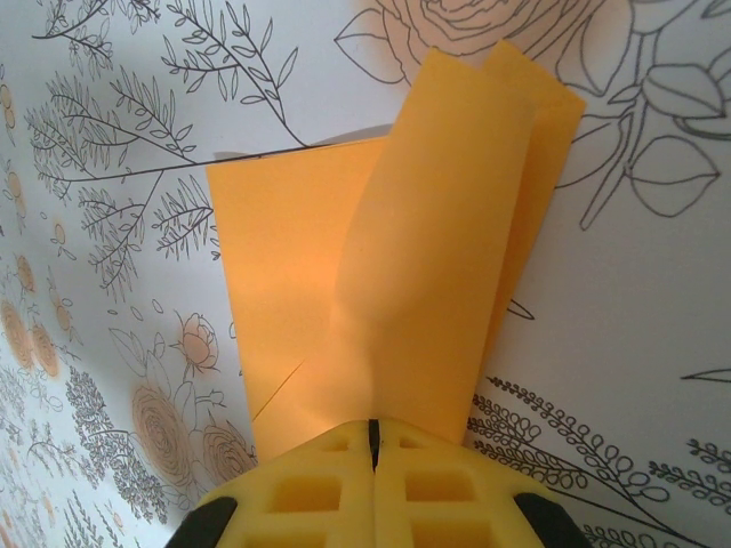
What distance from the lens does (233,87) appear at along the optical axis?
3.83 inches

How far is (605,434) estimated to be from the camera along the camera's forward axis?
0.220 feet

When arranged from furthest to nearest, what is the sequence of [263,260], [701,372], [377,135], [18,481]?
1. [18,481]
2. [263,260]
3. [377,135]
4. [701,372]

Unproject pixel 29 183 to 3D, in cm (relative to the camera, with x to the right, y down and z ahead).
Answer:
(-14.0, -3.7, 18.2)

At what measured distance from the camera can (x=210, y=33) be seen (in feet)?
0.320

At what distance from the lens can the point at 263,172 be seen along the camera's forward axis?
9.8cm

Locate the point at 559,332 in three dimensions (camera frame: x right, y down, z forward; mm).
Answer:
(29, 9, 68)

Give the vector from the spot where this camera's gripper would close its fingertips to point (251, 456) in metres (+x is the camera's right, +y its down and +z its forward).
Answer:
(-0.035, 0.017, 0.035)

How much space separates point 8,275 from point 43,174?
9.2 centimetres

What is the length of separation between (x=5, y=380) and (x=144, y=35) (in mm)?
280

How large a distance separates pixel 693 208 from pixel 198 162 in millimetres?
102

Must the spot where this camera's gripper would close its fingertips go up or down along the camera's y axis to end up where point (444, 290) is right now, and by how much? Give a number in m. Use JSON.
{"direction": "up", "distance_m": 0.033}

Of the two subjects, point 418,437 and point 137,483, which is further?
point 137,483

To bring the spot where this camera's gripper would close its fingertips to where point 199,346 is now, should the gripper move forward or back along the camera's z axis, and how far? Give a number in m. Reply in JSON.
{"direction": "forward", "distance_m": 0.038}

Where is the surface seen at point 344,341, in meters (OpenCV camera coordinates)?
(-0.005, 0.013, 0.088)

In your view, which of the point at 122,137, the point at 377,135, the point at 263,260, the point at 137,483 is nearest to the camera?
the point at 377,135

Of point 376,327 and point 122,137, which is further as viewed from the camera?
point 122,137

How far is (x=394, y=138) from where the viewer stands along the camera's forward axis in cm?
7.0

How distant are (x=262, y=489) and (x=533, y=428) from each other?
4.4cm

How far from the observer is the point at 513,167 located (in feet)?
0.203

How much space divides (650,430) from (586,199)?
3.4 centimetres

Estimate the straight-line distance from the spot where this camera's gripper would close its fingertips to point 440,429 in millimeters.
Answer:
18

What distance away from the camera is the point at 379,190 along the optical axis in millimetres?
72

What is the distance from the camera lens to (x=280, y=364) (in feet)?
0.355

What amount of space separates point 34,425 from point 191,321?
0.216 meters

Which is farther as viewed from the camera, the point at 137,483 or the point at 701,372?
the point at 137,483

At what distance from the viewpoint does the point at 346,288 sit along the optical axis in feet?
0.269
